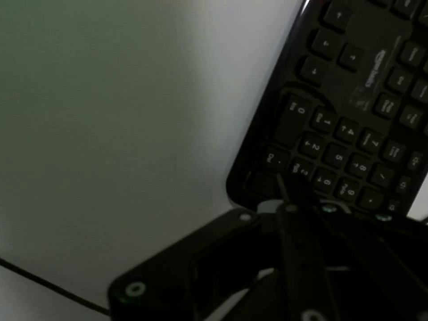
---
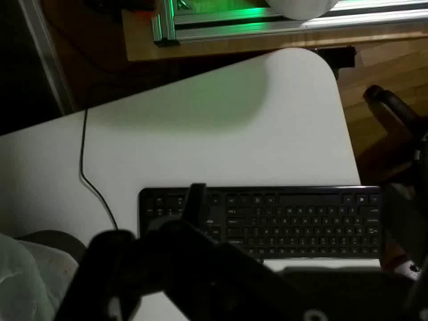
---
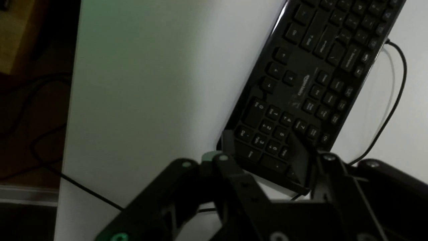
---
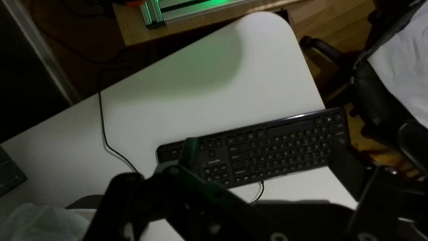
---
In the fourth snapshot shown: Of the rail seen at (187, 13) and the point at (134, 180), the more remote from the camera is the rail seen at (187, 13).
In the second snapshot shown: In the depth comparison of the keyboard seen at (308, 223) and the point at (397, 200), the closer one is the point at (397, 200).
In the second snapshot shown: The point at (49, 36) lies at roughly 142.1 centimetres from the camera.
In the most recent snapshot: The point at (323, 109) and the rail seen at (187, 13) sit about 37.7 centimetres from each other.
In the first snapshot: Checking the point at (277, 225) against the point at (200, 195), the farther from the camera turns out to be the point at (200, 195).
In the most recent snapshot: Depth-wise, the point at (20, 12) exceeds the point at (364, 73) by 34.8 centimetres.
